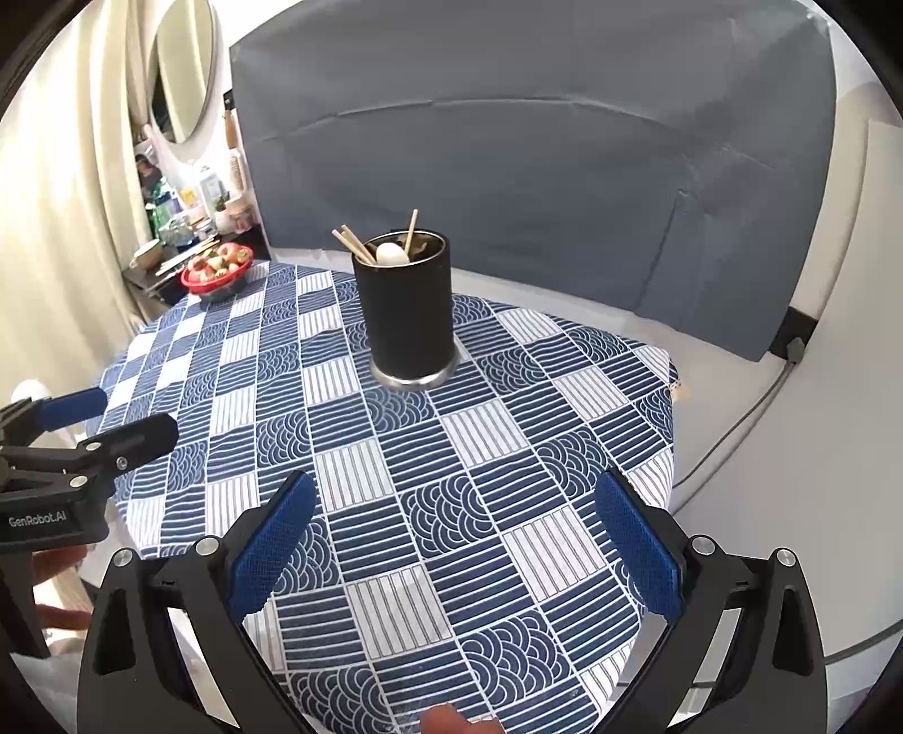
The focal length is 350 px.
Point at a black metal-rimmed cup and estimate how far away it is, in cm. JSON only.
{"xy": [406, 301], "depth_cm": 34.4}
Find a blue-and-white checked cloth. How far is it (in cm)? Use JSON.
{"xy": [456, 567], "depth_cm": 26.8}
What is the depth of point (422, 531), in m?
0.294
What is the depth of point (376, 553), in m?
0.279
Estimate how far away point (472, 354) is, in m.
0.465
